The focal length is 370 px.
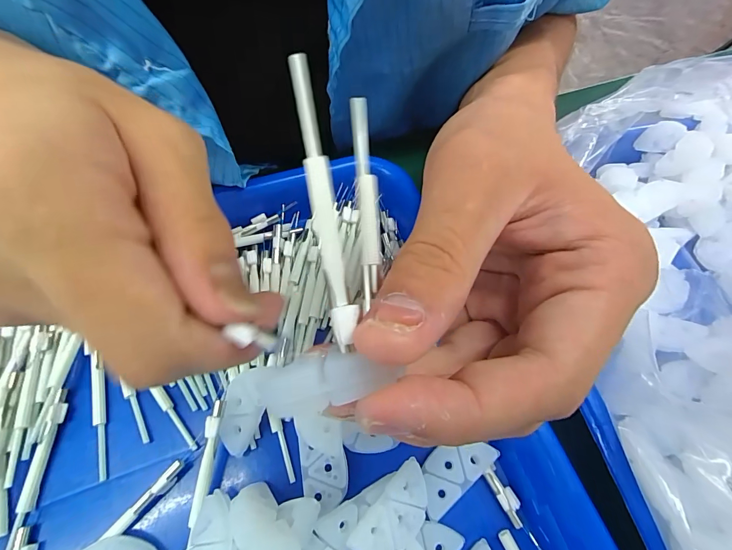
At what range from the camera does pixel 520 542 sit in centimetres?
15.5

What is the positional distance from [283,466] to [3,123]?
15.1cm

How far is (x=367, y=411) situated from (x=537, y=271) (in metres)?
0.064

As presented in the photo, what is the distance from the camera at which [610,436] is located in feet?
0.505

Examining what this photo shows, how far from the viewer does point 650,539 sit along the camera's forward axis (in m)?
0.139

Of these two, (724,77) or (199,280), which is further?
(724,77)

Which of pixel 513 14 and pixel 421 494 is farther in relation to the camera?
pixel 513 14

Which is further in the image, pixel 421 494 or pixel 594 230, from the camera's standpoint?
pixel 421 494

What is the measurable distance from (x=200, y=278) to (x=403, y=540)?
0.417ft

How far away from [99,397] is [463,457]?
167mm

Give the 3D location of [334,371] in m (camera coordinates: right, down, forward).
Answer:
(-0.007, 0.021, 0.079)

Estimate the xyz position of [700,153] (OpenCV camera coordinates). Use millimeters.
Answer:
(214, -77, 235)

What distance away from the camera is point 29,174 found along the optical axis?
7.8cm

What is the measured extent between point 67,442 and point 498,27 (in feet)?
0.918

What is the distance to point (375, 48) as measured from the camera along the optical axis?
7.33 inches

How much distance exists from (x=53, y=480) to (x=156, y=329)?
0.443ft

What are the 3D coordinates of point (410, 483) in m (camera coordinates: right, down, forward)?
(0.018, 0.086, 0.152)

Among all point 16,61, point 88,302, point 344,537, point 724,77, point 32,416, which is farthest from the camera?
point 724,77

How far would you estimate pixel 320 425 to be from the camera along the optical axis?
0.151 m

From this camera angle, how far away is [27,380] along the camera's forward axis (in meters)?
0.165

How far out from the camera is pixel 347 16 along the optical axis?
5.84 inches

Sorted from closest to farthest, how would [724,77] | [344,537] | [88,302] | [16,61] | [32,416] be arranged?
[88,302], [16,61], [344,537], [32,416], [724,77]

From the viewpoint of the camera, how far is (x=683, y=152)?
24.0cm
